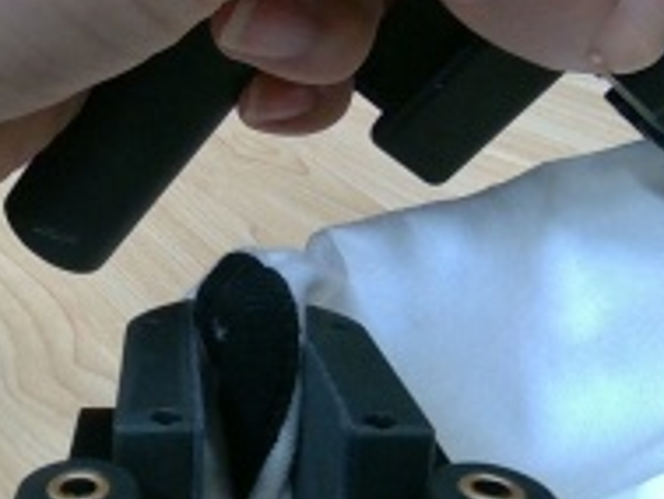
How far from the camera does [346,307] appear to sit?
0.442ft

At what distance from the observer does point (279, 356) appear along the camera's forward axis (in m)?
0.119

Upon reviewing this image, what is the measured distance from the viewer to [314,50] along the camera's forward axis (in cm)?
9.4

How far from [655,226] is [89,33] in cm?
12.8

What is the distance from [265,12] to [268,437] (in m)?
0.061

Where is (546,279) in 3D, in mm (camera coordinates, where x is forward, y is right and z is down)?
(154, 39, 6)

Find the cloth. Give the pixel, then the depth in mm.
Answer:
(549,318), 154 mm

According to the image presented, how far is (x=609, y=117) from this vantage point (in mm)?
444

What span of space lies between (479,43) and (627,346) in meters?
0.082

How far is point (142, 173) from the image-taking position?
0.121 metres

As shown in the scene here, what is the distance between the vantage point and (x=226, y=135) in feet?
1.441

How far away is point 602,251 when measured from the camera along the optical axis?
0.516 feet

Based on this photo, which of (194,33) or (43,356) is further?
(43,356)

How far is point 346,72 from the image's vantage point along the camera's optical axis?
3.97 inches

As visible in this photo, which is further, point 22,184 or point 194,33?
point 22,184

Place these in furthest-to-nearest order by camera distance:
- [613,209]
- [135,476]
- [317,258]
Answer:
[613,209] > [317,258] > [135,476]

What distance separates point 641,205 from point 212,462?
99 millimetres

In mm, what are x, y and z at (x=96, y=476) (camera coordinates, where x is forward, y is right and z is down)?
(83, -27, 26)
